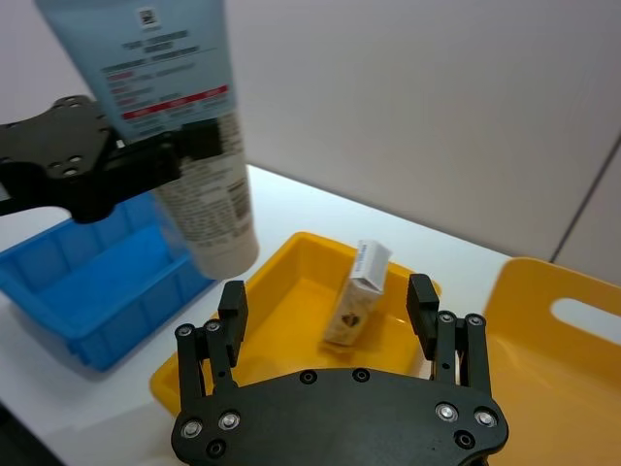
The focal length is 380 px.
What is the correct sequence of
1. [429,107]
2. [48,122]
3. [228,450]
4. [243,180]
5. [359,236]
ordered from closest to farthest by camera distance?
[228,450]
[48,122]
[243,180]
[429,107]
[359,236]

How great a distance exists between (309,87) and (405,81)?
144 mm

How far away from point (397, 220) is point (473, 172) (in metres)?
0.136

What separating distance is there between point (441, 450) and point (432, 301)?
0.076 meters

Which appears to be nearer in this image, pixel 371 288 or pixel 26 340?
pixel 371 288

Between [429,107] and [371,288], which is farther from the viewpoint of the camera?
[429,107]

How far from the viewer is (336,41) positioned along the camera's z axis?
1.596 feet

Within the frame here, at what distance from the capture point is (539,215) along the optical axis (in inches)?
19.22

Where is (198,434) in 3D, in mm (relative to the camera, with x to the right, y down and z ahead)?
(-31, 55, 103)

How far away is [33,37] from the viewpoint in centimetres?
71.7

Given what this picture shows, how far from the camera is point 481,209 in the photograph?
527 mm

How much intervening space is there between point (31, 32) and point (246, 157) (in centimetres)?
47.3

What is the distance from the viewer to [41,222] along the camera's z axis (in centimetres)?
55.4

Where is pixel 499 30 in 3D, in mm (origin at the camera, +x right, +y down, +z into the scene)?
(194, -209, 391)

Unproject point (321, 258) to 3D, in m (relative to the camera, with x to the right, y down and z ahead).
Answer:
(0.011, 0.031, 0.446)

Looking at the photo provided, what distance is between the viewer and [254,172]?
0.686 m

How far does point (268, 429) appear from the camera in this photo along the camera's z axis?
10.2cm

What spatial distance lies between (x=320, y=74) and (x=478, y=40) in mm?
206

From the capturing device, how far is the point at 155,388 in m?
0.301

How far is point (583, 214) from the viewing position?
46.0 centimetres

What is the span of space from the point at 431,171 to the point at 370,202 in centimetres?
12.1

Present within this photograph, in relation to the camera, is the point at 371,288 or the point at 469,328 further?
the point at 371,288

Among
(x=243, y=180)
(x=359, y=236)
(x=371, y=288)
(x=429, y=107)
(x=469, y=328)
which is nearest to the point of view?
(x=469, y=328)
